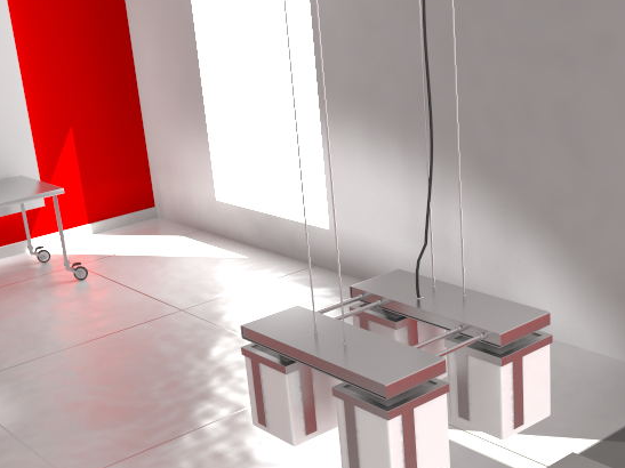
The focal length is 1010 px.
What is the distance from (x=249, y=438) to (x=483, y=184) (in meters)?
2.01

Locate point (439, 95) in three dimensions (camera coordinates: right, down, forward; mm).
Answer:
(723, -788, 5804)

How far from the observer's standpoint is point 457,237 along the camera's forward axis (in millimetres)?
5962

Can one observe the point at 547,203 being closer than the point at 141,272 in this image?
Yes

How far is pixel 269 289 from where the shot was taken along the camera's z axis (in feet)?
22.2

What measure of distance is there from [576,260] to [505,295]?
1.92 feet

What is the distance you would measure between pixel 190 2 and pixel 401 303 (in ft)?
21.4

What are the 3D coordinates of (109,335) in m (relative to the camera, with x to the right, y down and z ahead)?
(-1.25, 0.62, 6.23)

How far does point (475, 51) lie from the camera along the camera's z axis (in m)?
5.51

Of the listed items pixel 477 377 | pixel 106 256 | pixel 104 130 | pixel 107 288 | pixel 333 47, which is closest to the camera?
pixel 477 377

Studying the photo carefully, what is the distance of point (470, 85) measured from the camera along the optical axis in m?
5.60

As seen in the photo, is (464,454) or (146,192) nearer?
(464,454)

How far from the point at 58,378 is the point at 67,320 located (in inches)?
37.1

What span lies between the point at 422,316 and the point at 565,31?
3929 millimetres

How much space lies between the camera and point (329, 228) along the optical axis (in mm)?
6933

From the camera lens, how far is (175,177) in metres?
8.43

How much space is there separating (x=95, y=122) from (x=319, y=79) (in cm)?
250

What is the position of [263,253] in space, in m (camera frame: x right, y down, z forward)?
(-0.36, 0.15, 7.55)

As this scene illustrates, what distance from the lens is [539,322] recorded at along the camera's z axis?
1.34 meters

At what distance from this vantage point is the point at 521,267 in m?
5.62

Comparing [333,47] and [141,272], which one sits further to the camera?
[141,272]

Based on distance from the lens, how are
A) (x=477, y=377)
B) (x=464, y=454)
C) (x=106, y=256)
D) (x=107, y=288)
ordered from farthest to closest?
(x=106, y=256) → (x=107, y=288) → (x=464, y=454) → (x=477, y=377)

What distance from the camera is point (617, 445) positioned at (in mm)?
4373
